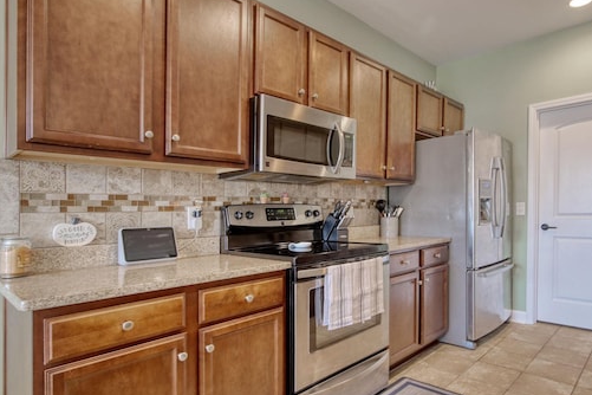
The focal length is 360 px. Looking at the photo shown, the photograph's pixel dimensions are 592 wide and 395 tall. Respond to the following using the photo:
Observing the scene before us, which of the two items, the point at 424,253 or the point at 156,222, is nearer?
the point at 156,222

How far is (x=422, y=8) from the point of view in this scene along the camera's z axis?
2.95 meters

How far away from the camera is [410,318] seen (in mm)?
2605

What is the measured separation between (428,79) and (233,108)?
2.90 m

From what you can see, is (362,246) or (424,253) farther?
(424,253)

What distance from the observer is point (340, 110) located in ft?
8.40

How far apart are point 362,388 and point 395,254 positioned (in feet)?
2.84

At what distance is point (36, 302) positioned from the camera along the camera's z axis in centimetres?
113

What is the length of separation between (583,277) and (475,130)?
70.4 inches

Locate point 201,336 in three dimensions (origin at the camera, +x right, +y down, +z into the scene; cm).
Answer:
(-37, 56, 149)

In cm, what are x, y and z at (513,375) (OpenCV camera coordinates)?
(148, 121, 236)

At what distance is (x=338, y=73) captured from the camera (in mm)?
2544

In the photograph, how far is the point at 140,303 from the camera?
1.35 meters

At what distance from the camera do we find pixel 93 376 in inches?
48.9

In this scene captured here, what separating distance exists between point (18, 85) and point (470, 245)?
116 inches

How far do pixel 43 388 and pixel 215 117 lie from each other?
126 centimetres

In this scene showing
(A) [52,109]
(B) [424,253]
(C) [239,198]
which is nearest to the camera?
(A) [52,109]

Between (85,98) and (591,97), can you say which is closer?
(85,98)

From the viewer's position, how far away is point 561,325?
10.8ft

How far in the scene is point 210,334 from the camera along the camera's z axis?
59.7 inches

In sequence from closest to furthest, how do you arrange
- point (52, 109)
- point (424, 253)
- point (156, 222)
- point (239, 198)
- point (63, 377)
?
point (63, 377) < point (52, 109) < point (156, 222) < point (239, 198) < point (424, 253)

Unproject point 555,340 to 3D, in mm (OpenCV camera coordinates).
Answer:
(2244, 1228, 2960)

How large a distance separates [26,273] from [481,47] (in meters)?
4.11
